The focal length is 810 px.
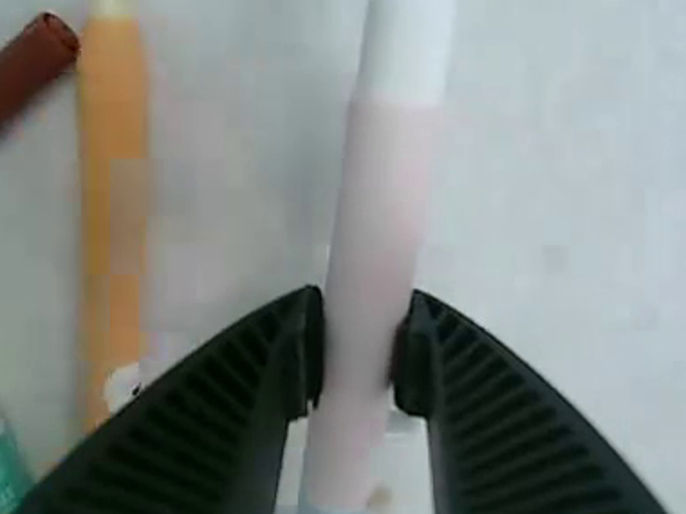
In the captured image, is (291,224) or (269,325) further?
(291,224)

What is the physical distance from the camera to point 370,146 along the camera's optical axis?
0.124 metres

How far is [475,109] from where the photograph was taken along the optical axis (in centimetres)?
15.7

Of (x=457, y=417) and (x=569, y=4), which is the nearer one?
(x=457, y=417)

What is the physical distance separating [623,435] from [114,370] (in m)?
0.114

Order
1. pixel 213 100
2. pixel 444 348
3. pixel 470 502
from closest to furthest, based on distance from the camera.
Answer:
pixel 470 502 < pixel 444 348 < pixel 213 100

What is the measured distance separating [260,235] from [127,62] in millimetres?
45

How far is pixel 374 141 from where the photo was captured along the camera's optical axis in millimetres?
123

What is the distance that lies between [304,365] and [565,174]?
0.229 ft

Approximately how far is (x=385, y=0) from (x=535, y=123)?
0.053m

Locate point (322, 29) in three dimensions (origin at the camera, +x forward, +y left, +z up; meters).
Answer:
(0.154, 0.004, 0.044)

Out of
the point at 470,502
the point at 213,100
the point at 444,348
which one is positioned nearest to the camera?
the point at 470,502

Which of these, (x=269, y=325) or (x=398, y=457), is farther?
(x=398, y=457)

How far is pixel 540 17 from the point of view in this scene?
0.149m

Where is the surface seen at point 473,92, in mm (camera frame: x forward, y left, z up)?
(156, -26, 32)

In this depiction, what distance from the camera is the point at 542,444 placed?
9.8cm

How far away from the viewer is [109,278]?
17.3 centimetres

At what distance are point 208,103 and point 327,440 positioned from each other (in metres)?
0.070

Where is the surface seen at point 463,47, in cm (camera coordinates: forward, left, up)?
(15.2, -2.3, 4.0)

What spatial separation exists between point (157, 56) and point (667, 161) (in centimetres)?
10.3

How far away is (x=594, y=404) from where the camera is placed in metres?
0.183

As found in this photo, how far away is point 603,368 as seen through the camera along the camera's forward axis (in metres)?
0.179

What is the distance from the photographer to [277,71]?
159 millimetres
